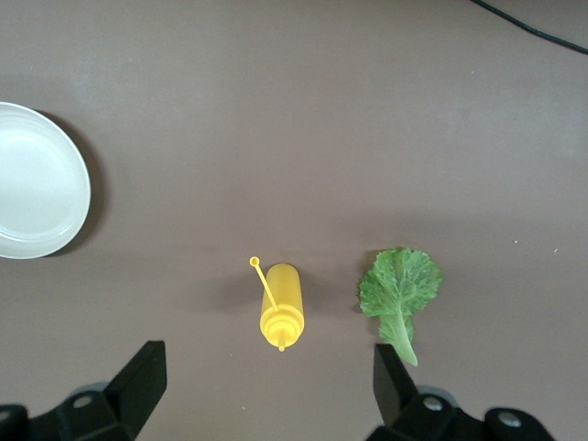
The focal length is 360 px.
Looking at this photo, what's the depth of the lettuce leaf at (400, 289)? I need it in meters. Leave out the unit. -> 0.503
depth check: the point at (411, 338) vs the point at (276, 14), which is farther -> point at (411, 338)
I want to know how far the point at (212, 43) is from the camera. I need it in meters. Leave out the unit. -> 0.441
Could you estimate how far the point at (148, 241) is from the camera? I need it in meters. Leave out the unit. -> 0.493
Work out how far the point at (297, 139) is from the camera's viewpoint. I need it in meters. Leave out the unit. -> 0.471
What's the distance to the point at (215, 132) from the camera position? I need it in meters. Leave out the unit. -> 0.465
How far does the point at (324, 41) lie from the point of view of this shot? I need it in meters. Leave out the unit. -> 0.447
